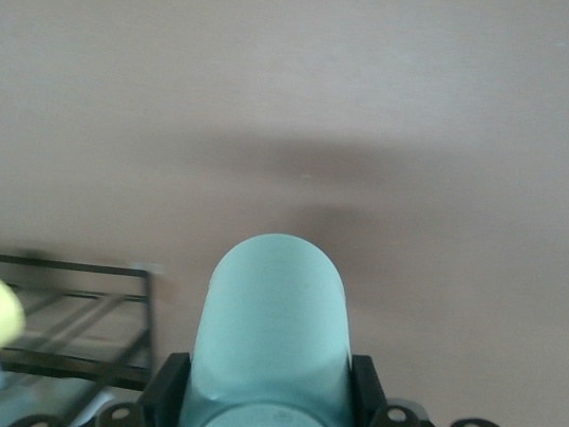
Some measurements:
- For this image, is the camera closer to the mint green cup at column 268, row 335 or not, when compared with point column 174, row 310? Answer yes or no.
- yes
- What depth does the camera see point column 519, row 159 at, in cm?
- approximately 32.9cm
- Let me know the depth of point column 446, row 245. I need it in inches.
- approximately 14.0in
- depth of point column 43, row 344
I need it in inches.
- approximately 17.3in
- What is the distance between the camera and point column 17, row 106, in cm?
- approximately 38.1cm
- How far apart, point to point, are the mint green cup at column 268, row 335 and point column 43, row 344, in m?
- approximately 0.408m
